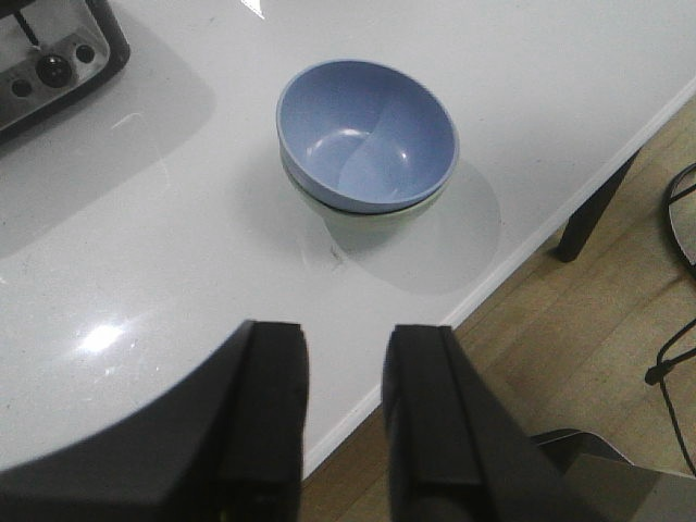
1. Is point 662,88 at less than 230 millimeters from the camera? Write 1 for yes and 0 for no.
0
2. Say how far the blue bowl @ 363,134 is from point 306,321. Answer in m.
0.165 meters or so.
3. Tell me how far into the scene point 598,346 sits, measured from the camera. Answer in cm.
It's roughly 116.9 centimeters from the lens.
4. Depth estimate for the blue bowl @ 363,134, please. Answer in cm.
Somewhere near 44.8 centimeters.
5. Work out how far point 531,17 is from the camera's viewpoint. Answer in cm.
55.6 centimeters, roughly.
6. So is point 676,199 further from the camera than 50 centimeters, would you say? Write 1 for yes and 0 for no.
1
